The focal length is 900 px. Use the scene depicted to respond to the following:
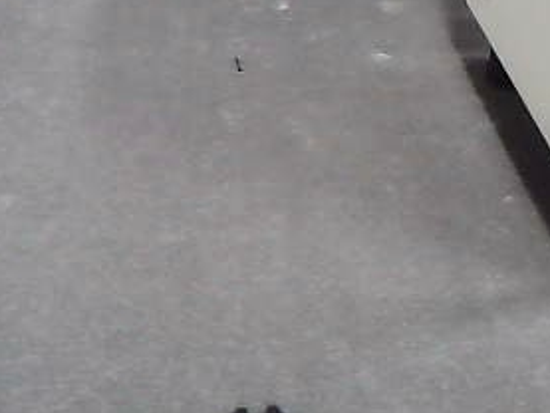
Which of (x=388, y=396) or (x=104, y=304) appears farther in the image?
(x=104, y=304)

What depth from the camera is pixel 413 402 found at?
28.1cm

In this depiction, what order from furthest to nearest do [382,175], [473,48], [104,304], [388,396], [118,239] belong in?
1. [473,48]
2. [382,175]
3. [118,239]
4. [104,304]
5. [388,396]

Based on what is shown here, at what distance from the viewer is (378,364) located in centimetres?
29.4

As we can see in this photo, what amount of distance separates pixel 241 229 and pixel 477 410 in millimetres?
117

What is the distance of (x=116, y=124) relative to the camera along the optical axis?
16.15 inches

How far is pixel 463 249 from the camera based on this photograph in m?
0.347

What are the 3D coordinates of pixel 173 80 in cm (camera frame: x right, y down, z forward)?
(-5.1, -6.3, 44.9)

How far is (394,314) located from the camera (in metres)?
0.314

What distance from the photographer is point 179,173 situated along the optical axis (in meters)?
0.380

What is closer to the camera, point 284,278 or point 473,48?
point 284,278

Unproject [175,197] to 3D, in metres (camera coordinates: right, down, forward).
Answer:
(-0.040, -0.004, 0.365)

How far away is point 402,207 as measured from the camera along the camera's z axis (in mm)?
368

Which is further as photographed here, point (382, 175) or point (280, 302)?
point (382, 175)

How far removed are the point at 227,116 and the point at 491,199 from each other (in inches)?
5.04

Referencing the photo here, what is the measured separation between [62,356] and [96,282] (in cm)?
3.7

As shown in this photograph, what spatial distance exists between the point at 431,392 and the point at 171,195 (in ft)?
0.451

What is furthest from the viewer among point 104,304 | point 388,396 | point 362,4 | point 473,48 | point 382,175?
point 362,4

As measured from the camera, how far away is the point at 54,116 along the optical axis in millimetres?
414

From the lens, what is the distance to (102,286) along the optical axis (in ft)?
1.042

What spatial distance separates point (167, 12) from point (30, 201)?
196 millimetres

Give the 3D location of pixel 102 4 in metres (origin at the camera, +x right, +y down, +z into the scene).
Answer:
(-0.100, -0.117, 0.523)

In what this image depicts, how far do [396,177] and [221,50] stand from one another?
142 millimetres
